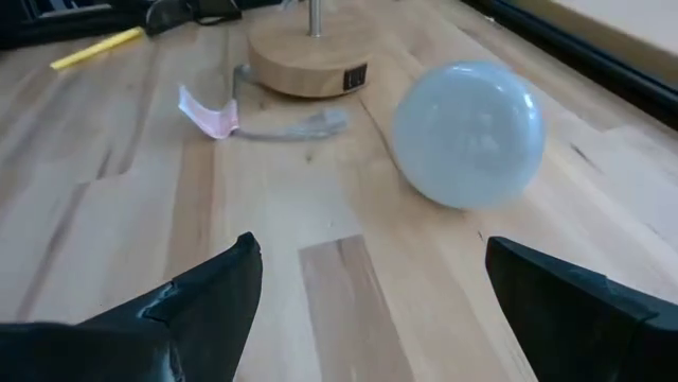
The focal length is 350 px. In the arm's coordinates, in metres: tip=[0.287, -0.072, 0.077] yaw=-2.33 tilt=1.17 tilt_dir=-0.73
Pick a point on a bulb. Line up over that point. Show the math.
Bulb: at (467, 127)
Spot straight below the gripper: (377, 367)
Offset right in the image: about 0.059 m
Offset up in the image: about 0.106 m
Image right, in the arm's axes = (cos(yaw), sin(yaw)) = (cos(-2.33), sin(-2.33)) = (-0.688, -0.725)
Image up, in the arm's axes = (-sin(yaw), cos(yaw)) = (0.725, -0.688)
Move = offset right * image right + offset up * image up = 0.059 * (-0.688, -0.725) + 0.106 * (0.725, -0.688) = (0.036, -0.116) m
Target = tip + move = (0.287, -0.072) + (0.036, -0.116) = (0.323, -0.188) m
Length of the move = sqrt(0.036^2 + (-0.116)^2) = 0.121 m
Lined up already (within 0.02 m)? 0.121 >= 0.02, so no
